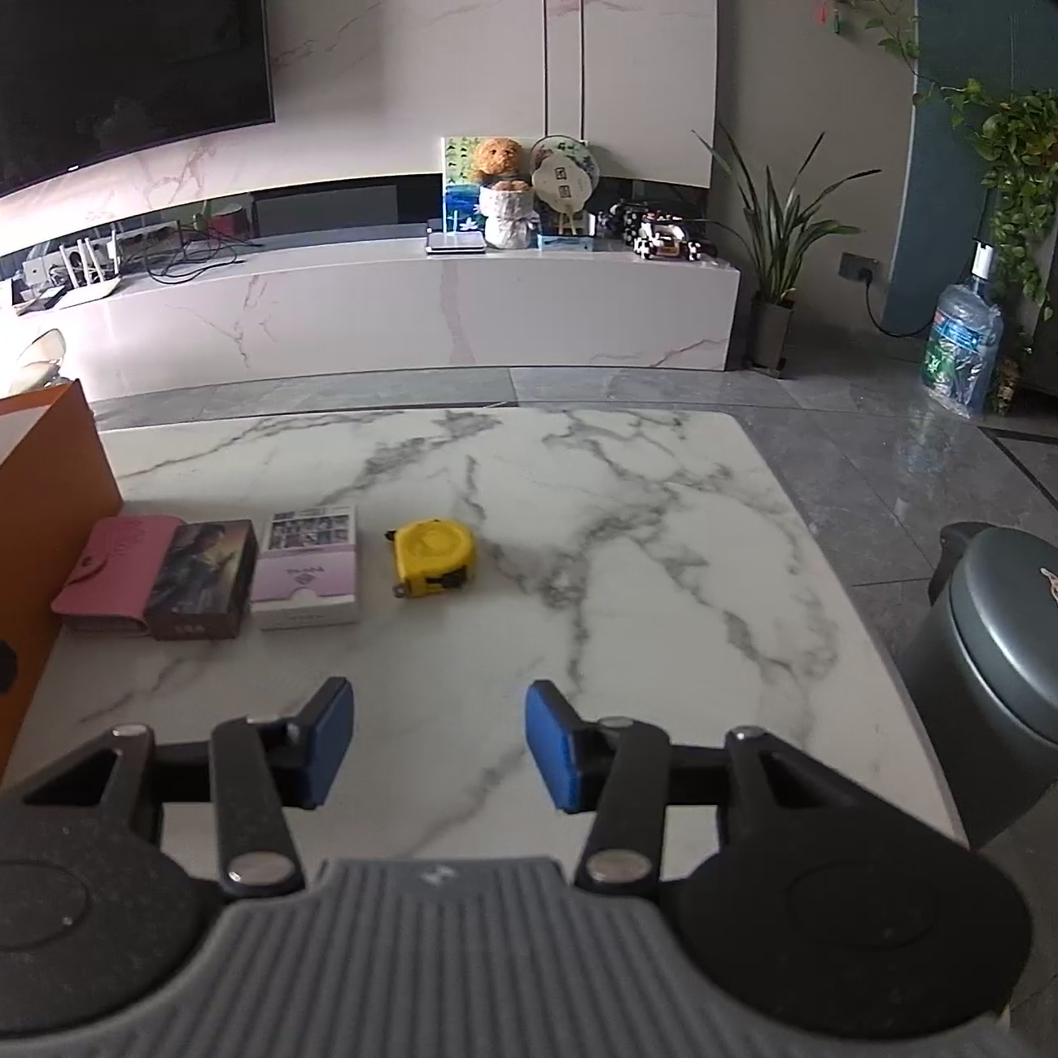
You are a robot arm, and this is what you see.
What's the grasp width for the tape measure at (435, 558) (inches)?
approx. 2.0 inches

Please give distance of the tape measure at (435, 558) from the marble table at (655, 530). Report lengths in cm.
approx. 16.5 centimetres

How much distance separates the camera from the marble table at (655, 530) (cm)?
approx. 42.1 centimetres

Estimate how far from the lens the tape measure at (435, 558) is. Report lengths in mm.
approx. 373 millimetres

